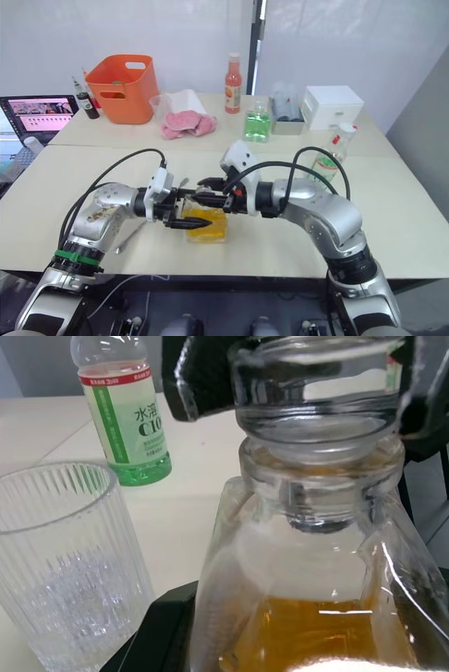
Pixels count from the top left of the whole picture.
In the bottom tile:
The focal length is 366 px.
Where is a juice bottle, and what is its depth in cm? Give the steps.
Location: (123, 403)
Opposite edges: (91, 411), (155, 395)
Size in pixels = √((155 − 91)² + (411 − 395)²) = 66 px
Physical size ≈ 5.9 cm
Depth = focal length × physical size / size in pixels = 366 × 5.9 / 66 = 32.7 cm
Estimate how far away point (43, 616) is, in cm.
15.8
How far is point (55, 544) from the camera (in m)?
0.142
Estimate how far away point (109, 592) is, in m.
0.169
